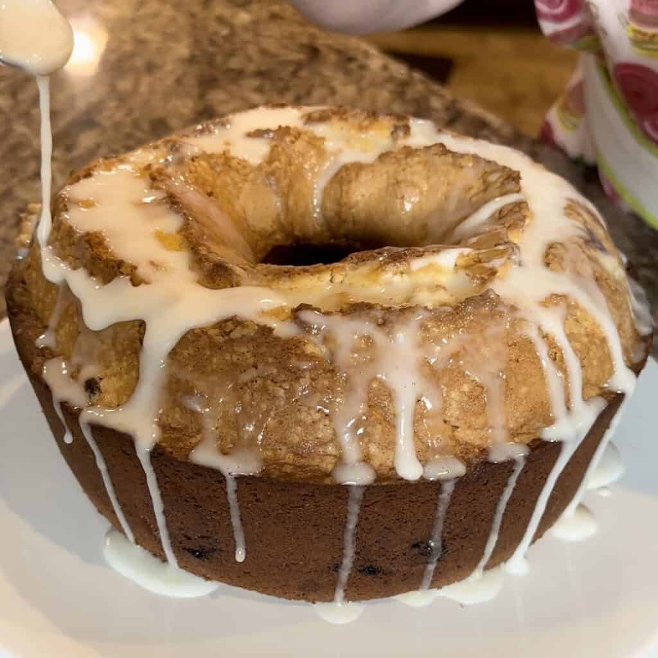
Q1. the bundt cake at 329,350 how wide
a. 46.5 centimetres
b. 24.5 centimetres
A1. b.

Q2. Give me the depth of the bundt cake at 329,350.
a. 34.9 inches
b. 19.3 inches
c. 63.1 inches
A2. b.

